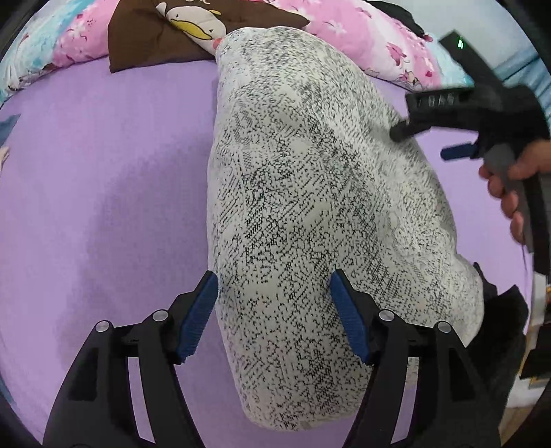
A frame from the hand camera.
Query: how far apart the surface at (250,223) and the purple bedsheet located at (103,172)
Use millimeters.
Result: 279 mm
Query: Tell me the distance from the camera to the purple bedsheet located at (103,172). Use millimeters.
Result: 242 mm
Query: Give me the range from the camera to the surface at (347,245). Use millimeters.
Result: 134 mm
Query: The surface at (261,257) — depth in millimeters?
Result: 126 mm
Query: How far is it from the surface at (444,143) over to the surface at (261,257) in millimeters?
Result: 720 mm
